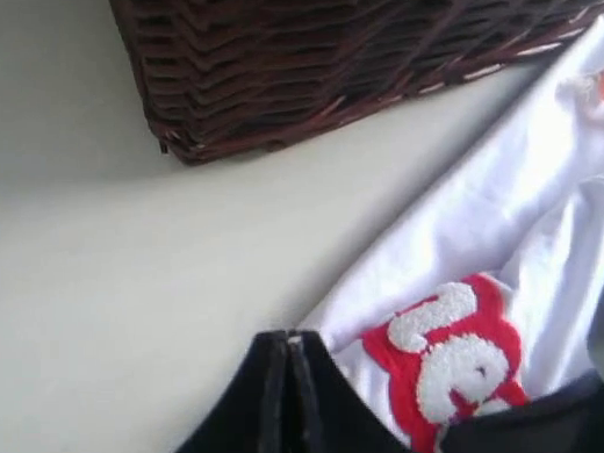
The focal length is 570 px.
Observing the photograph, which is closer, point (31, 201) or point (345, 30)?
point (345, 30)

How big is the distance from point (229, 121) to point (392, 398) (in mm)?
141

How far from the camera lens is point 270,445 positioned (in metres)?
0.076

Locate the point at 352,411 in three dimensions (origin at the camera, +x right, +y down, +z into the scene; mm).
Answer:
(7, 27, 85)

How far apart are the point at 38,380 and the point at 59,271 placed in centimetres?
5.1

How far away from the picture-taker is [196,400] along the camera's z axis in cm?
27.3

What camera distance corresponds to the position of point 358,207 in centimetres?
31.2

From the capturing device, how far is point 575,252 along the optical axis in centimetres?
30.8

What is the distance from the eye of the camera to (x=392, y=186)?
318 mm

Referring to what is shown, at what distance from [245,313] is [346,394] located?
0.201m

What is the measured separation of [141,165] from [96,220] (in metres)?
0.036

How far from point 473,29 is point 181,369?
206 mm

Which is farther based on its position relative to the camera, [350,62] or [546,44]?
[546,44]

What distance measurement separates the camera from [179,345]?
27.7cm

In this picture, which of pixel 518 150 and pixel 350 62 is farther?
pixel 518 150

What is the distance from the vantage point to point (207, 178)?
300mm

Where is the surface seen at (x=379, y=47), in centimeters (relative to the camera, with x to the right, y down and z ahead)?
(3.1, -7.1, 22.9)

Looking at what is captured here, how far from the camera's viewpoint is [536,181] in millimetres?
334

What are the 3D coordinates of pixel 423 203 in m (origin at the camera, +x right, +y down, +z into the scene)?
(0.066, -0.012, 0.317)

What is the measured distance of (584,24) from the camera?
33.4 cm
